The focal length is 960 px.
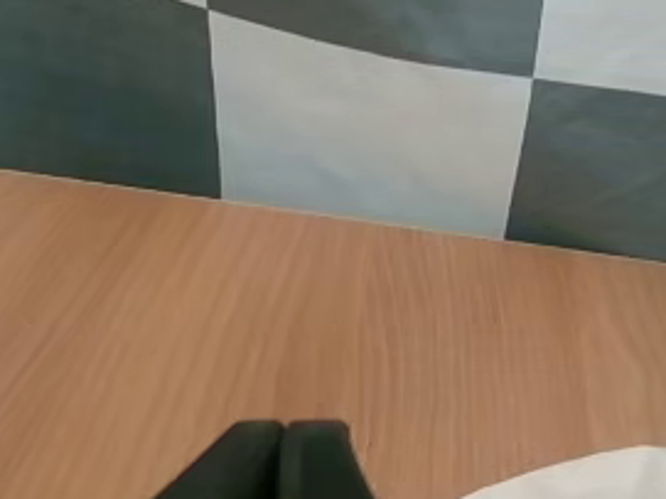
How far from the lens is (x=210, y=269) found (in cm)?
41.1

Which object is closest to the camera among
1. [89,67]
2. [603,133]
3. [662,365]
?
[662,365]

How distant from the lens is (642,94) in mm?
422

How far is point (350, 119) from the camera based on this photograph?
0.446 metres

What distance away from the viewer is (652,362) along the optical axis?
1.228 ft

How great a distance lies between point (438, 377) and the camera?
357 mm

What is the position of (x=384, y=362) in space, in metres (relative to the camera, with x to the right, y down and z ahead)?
(0.020, 0.043, 0.362)

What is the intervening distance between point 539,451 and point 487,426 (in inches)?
0.80

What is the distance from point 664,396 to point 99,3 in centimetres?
30.2

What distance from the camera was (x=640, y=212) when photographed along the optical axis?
438mm

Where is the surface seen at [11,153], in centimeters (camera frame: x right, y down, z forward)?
(-16.1, -4.8, 49.8)

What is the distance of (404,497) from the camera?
0.303 m

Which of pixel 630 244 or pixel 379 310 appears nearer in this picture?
pixel 379 310

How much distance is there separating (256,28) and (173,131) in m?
0.069

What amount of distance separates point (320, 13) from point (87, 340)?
175mm

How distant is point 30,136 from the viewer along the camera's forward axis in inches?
19.31

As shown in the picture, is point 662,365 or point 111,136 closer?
point 662,365

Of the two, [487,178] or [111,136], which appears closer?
[487,178]

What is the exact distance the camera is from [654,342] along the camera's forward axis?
387mm

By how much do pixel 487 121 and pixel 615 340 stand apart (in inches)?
4.57

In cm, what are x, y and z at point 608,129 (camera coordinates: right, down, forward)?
(12.5, -5.5, 42.8)

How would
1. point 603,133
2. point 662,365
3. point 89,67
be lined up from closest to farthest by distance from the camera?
point 662,365 < point 603,133 < point 89,67

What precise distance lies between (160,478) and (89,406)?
0.143 feet
